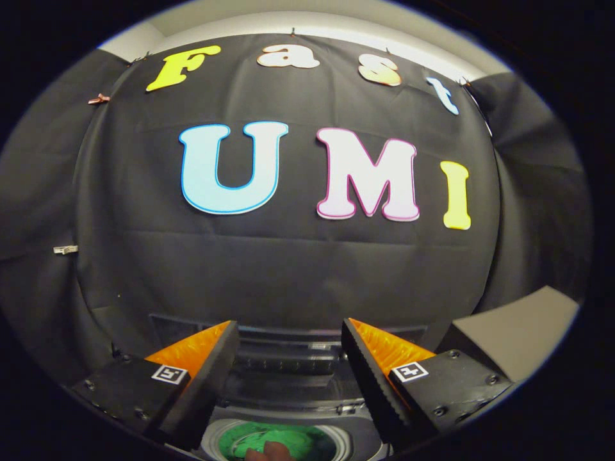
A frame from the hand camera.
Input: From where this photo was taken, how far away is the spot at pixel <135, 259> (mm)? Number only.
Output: 479
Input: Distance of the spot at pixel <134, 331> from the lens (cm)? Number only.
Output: 48.3
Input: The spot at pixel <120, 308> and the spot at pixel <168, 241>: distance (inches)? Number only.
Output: 16.0
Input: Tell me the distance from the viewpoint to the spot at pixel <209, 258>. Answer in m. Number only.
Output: 0.524
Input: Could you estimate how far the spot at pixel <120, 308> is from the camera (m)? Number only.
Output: 0.472
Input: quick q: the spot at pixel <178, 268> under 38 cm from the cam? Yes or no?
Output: No.
